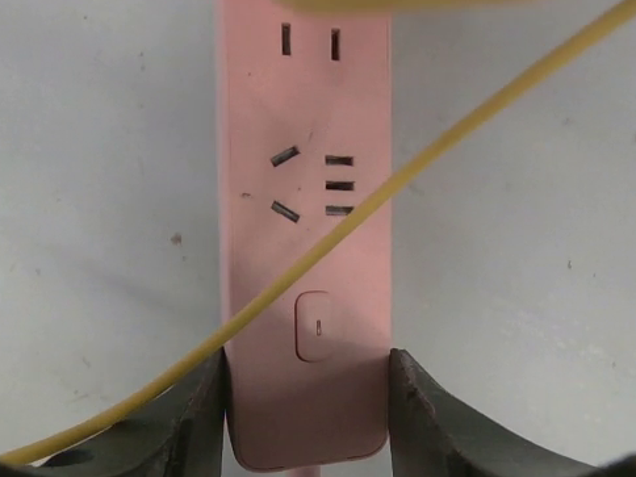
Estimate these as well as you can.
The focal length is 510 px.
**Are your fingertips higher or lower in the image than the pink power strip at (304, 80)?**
Lower.

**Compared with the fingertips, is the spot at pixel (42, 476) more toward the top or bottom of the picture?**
Bottom.

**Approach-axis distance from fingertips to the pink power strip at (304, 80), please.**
About 4.2 centimeters.

